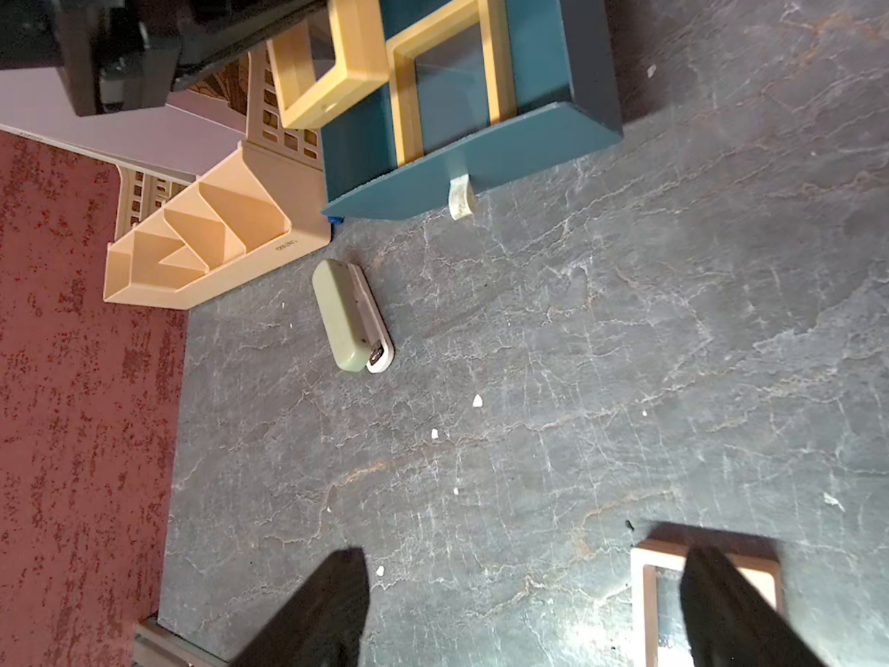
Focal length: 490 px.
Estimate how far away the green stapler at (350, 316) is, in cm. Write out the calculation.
Physical size ≈ 4.7 cm
Edge pixels: (323, 325), (377, 308)
Apparent size = √((377 - 323)² + (325 - 308)²) = 57 px
Distance = focal length · physical size / apparent size = 490 · 4.7 / 57 = 40.4 cm
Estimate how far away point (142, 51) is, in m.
0.144
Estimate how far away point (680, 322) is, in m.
0.283
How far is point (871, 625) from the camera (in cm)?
21.6
